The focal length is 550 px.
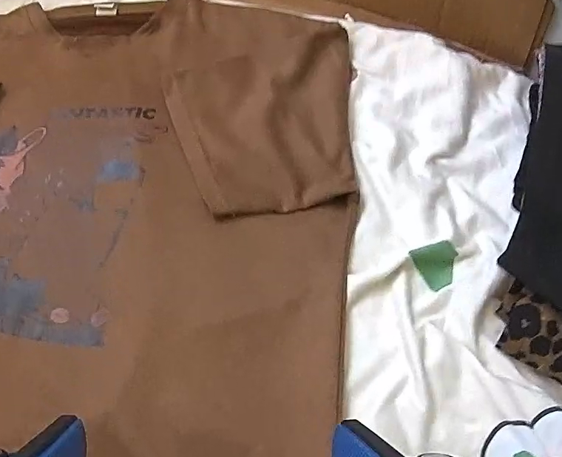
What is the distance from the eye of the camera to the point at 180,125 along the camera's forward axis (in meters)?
0.509

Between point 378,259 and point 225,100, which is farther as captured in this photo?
point 225,100

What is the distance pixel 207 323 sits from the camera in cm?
41.1

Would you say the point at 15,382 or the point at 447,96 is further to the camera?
the point at 447,96

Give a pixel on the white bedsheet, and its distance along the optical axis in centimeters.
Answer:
(432,182), 48.3 centimeters

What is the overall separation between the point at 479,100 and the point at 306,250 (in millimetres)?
256

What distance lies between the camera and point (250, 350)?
401 millimetres

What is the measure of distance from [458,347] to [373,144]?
20.1 centimetres

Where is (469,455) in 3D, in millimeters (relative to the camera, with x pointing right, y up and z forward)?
(143, -162, 365)

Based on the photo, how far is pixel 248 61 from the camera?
1.813 feet

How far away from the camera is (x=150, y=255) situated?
0.441 meters

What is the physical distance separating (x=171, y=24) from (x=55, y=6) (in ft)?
0.584

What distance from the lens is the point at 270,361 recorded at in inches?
15.63

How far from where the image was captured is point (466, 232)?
0.460 m

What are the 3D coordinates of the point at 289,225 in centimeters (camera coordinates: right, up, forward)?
(0.7, 0.2, 45.8)

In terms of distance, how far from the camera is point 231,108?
1.709 feet

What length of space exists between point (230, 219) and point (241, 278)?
0.056 metres

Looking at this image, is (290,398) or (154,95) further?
(154,95)
